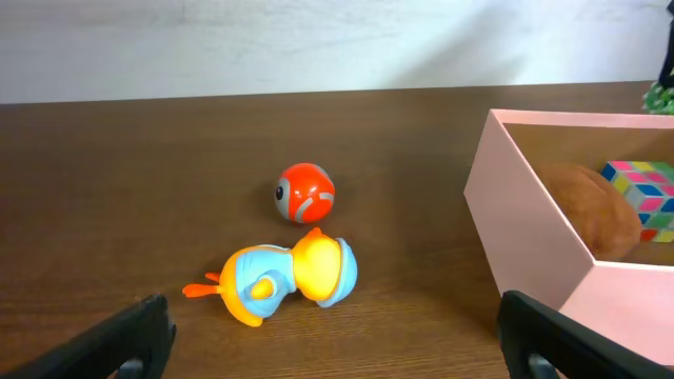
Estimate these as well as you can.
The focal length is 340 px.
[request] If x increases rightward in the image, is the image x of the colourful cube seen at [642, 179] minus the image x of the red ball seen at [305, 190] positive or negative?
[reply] positive
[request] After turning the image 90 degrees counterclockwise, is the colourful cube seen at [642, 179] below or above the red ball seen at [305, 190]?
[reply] above
